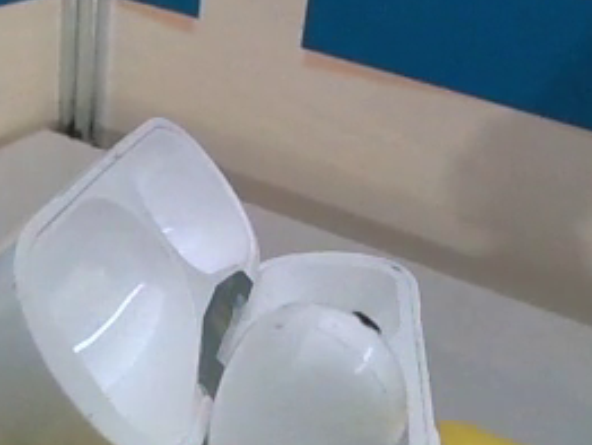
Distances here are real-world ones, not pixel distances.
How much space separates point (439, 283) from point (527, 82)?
0.18 metres

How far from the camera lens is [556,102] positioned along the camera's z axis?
708mm

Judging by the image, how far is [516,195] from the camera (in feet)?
2.47

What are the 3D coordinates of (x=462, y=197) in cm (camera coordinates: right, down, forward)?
(14.5, -2.3, 77.8)

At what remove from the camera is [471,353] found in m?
0.64

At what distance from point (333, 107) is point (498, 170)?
0.16m

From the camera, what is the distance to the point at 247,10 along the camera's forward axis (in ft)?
2.66

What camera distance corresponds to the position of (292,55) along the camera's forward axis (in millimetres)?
804

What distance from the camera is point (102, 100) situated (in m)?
0.92

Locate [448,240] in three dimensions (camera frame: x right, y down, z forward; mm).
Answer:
(136, 15, 799)

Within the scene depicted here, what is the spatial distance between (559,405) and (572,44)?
0.28 metres

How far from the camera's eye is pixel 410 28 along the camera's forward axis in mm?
743

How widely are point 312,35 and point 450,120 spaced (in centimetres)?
14.6

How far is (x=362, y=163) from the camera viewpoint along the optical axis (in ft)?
2.67

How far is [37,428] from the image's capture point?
6.5cm

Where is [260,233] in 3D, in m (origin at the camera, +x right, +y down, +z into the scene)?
(-0.029, 0.008, 0.746)
